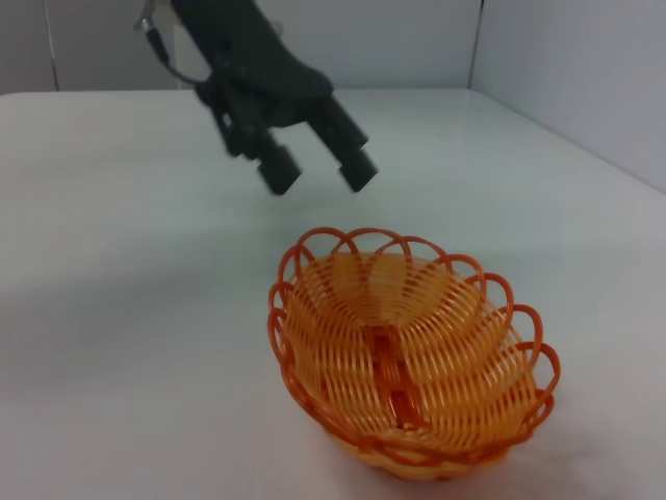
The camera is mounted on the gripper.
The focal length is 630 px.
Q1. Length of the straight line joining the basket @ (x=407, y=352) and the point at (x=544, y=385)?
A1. They're about 7.2 centimetres apart.

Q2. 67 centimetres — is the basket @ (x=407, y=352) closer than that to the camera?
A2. yes

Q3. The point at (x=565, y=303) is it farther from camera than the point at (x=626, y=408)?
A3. yes

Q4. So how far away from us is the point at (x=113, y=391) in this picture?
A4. 30.4 centimetres.

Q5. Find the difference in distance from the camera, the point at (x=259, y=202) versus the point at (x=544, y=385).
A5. by 18.1 centimetres

